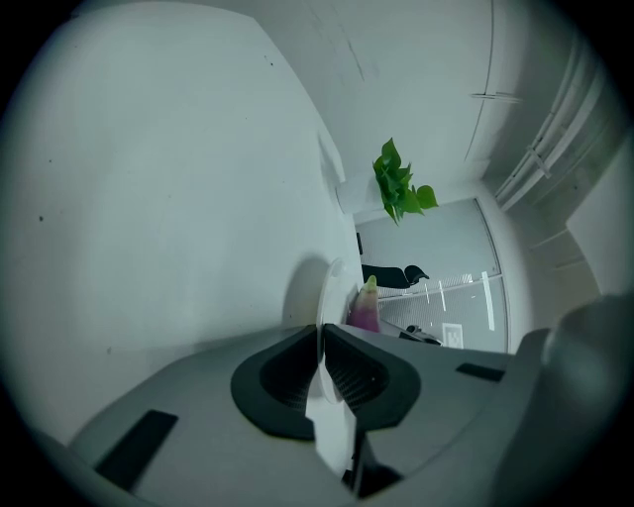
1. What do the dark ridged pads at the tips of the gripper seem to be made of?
They seem to be made of black rubber or a similar soft plastic.
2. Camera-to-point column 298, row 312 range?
roughly 121 mm
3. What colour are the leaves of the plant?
Bright green
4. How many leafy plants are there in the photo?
There is one leafy plant.
